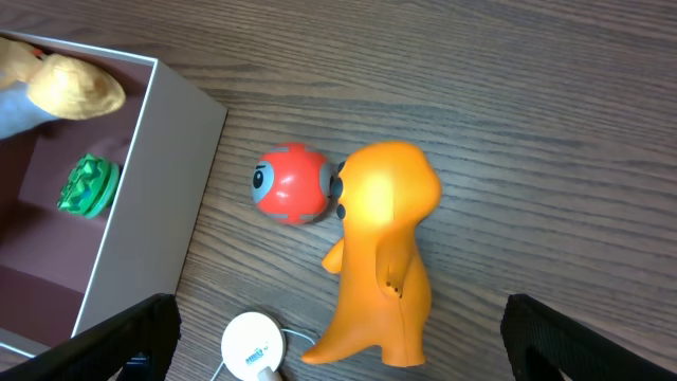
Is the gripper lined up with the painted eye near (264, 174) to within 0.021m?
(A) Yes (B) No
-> (B) No
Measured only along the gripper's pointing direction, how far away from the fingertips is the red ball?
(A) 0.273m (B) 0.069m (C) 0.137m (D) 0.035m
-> (C) 0.137m
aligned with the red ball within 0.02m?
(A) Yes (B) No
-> (B) No
